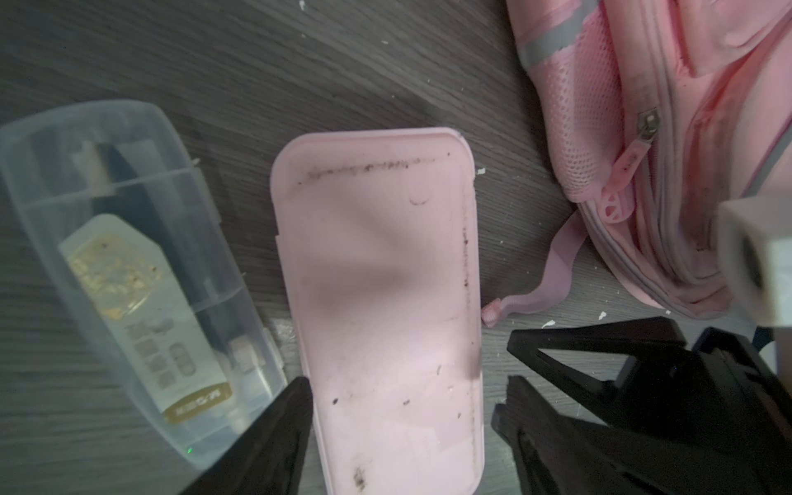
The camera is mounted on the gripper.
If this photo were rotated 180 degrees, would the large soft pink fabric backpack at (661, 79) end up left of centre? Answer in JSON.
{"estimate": "yes"}
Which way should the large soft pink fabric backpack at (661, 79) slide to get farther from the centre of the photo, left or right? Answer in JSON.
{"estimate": "right"}
